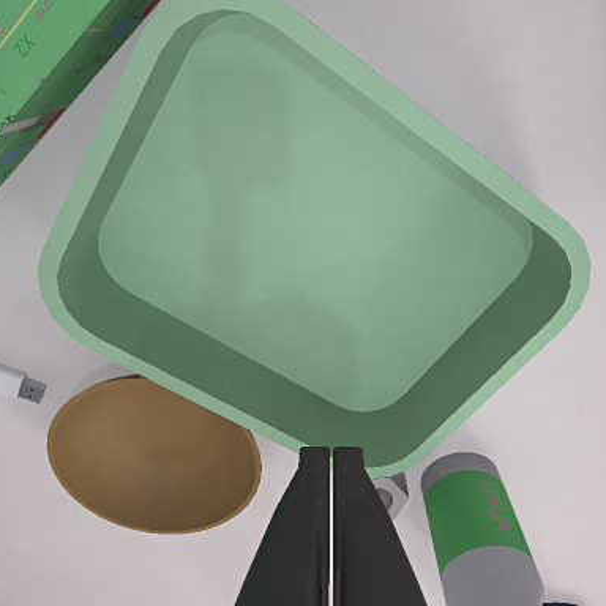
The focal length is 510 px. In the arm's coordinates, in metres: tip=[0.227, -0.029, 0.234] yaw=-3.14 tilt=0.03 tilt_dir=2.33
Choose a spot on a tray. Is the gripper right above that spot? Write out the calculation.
Tray: pixel (302, 242)
Going straight down, the gripper lands at: (327, 242)
Offset right in the image ≈ -0.012 m
Offset up in the image ≈ 0.000 m
Image right, in the arm's axes = (cos(yaw), sin(yaw)) = (cos(-3.14), sin(-3.14)) = (-1.000, -0.002)
Image up, in the arm's axes = (-sin(yaw), cos(yaw)) = (0.002, -1.000)
Move = offset right · image right + offset up · image up = -0.012 · (-1.000, -0.002) + 0.000 · (0.002, -1.000) = (0.012, 0.000) m
Goal = tip + move = (0.227, -0.029) + (0.012, 0.000) = (0.239, -0.029) m
Distance to move = √(0.012² + 0.000²) = 0.012 m
Lined up (within 0.02 m)? 0.012 < 0.02, so yes
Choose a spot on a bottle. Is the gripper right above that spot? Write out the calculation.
Bottle: pixel (477, 535)
Going straight down, the gripper lands at: (327, 242)
Offset right in the image ≈ 0.079 m
Offset up in the image ≈ -0.143 m
Image right, in the arm's axes = (cos(yaw), sin(yaw)) = (cos(-3.14), sin(-3.14)) = (-1.000, -0.002)
Image up, in the arm's axes = (-sin(yaw), cos(yaw)) = (0.002, -1.000)
Move = offset right · image right + offset up · image up = 0.079 · (-1.000, -0.002) + (-0.143) · (0.002, -1.000) = (-0.079, 0.143) m
Goal = tip + move = (0.227, -0.029) + (-0.079, 0.143) = (0.148, 0.114) m
Distance to move = √((-0.079)² + 0.143²) = 0.163 m
Lined up (within 0.02 m)? 0.163 ≥ 0.02, so no
